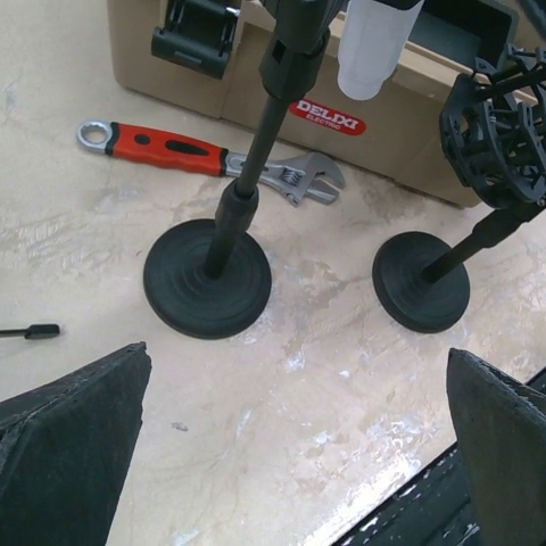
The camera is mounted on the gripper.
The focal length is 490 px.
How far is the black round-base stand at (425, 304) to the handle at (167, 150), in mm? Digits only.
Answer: 287
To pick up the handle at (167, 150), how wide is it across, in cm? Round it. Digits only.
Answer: 4
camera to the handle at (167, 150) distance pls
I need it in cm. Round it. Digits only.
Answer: 45
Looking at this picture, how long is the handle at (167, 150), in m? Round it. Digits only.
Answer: 0.10
